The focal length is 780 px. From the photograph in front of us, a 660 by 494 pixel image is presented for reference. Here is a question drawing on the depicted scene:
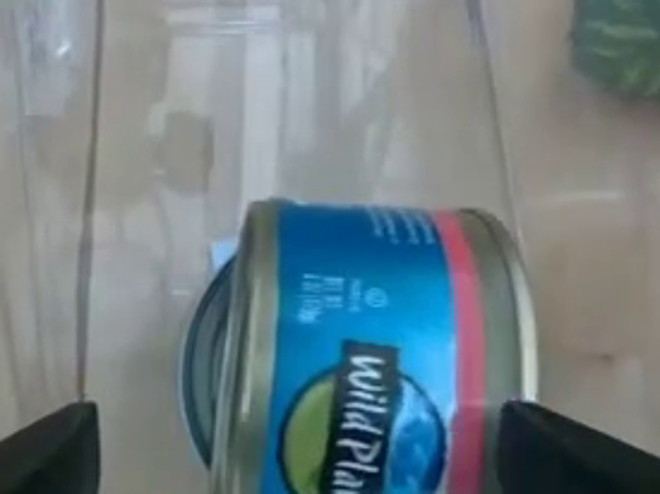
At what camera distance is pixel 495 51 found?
266 mm

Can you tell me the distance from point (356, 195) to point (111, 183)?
0.075 metres

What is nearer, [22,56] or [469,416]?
[469,416]

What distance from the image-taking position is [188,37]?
240 millimetres

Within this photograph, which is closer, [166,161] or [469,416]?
[469,416]

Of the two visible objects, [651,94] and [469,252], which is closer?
[469,252]

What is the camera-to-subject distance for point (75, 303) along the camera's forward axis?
217 mm

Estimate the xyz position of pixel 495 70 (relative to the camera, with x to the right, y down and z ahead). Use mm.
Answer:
(53, -57, 265)

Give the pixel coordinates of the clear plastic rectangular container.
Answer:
(8, 288)

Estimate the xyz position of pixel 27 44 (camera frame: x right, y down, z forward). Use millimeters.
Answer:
(-91, -61, 227)

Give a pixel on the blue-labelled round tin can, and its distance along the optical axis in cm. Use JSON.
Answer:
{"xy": [361, 452], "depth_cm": 11.5}

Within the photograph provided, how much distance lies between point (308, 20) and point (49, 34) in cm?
8.1

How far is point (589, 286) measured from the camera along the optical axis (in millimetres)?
258

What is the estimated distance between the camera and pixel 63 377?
0.212 m

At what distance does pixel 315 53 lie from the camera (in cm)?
25.0

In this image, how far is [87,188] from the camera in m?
0.224

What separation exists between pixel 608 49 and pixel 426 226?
0.137 metres

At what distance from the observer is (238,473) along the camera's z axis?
0.379 feet

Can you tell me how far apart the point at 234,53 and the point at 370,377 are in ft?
0.502
